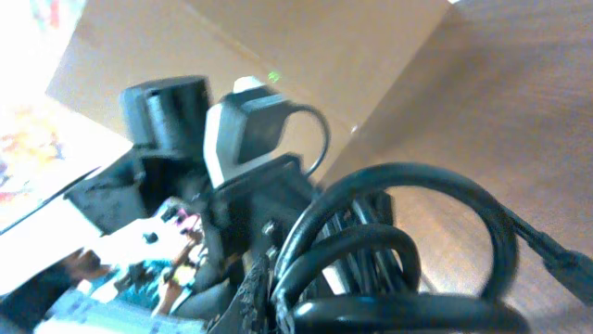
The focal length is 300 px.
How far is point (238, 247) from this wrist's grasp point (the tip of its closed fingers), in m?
0.132

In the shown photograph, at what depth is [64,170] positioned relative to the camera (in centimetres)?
247.9

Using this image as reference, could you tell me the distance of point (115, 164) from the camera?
27.8 cm

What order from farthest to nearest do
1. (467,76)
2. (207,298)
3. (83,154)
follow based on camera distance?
(83,154) > (207,298) > (467,76)

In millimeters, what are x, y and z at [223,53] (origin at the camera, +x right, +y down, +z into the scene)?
(-186, -297, 794)

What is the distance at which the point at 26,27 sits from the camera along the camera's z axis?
2157 mm

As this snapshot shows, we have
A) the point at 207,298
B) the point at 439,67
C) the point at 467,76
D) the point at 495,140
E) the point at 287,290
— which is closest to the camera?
the point at 287,290

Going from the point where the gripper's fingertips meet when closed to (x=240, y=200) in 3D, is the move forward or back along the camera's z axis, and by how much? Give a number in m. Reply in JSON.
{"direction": "forward", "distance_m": 0.106}

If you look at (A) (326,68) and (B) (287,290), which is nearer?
(B) (287,290)

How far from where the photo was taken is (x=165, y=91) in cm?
23.8

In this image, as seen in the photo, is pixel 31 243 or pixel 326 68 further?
pixel 326 68

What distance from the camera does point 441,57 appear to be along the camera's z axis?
672mm

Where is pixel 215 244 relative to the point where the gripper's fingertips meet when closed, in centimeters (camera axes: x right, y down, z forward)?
(-5.5, 2.0, 11.5)

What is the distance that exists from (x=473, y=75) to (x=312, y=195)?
1.532ft

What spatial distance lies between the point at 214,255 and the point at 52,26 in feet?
9.213

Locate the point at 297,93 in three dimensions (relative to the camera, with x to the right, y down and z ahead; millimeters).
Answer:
(10, -202, 838)

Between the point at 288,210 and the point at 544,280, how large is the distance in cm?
23.7

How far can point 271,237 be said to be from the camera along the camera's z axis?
0.211m

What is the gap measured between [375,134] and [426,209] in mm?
347

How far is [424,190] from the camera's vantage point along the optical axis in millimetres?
465

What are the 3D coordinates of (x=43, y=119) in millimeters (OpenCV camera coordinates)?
(-1986, -368, 2356)

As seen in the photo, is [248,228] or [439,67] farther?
[439,67]

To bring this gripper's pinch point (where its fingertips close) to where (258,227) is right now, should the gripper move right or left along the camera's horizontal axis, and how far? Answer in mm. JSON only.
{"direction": "left", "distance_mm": 24}

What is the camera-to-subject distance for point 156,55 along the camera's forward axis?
30.85 inches

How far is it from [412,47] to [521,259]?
26.73 inches

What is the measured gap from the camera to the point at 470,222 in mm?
358

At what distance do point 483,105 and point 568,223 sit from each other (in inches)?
9.60
